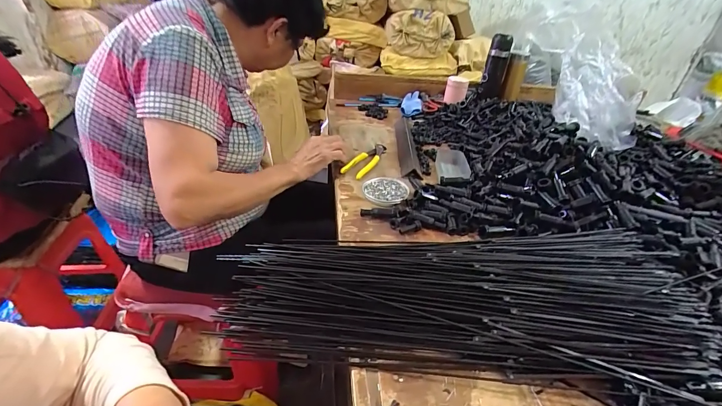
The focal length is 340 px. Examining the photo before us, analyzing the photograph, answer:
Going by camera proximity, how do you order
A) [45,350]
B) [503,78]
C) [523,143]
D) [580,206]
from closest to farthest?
[45,350]
[580,206]
[523,143]
[503,78]

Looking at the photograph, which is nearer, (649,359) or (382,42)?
(649,359)

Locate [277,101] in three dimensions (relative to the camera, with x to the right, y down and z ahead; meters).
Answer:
(-0.467, -0.562, 1.905)

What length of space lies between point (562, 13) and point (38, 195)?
7.838 ft

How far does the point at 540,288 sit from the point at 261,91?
1.788 metres

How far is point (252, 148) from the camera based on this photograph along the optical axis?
71.6 cm

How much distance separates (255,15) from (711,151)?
1189mm

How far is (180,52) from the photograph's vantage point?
553 millimetres

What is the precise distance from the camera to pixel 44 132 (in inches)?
31.99

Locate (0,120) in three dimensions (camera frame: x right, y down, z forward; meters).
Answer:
(-0.769, -0.176, 0.730)

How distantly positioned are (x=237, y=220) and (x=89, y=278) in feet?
2.874

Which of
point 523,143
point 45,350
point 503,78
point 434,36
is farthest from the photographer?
point 434,36

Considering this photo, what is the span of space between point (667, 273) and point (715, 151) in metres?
0.687

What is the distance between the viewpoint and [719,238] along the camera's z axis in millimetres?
590

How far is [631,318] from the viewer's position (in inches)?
15.53

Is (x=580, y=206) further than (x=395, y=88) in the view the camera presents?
No

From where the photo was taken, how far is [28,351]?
0.846ft

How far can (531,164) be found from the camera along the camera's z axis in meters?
0.676

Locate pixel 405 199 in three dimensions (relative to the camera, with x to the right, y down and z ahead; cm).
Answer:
(8.6, -0.8, 65.8)

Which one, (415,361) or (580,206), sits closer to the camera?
(415,361)

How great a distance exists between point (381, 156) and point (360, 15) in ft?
5.870

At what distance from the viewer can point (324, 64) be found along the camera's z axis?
82.81 inches

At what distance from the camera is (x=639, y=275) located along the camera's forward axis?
1.447 ft
